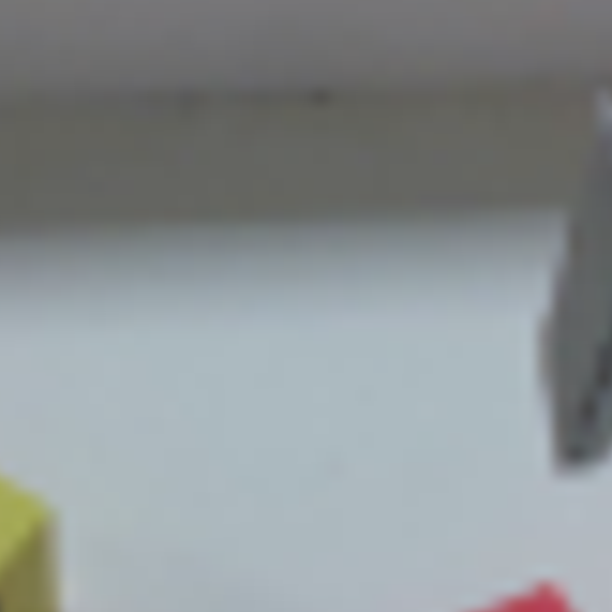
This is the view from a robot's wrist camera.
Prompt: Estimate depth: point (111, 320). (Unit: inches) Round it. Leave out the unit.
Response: 13

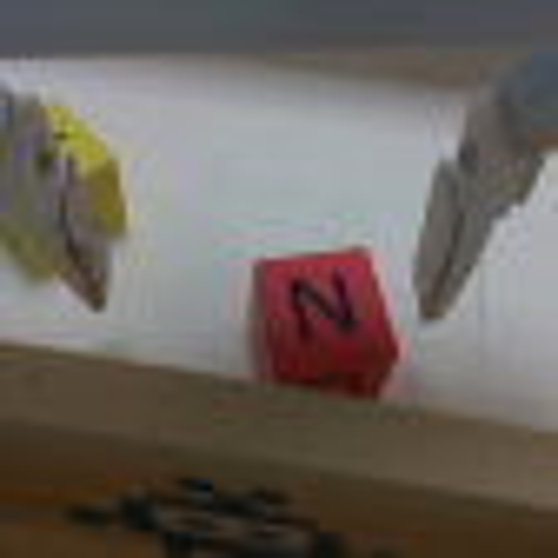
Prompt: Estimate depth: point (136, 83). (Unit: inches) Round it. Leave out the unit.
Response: 11

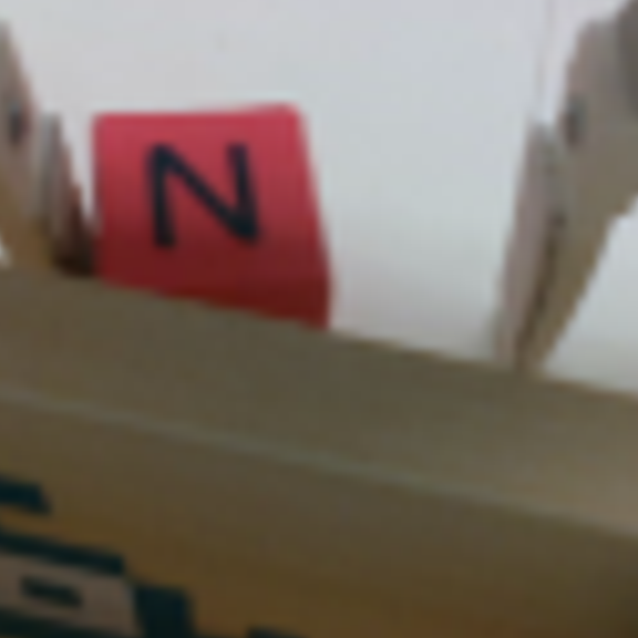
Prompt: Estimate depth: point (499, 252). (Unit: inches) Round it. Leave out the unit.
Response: 8

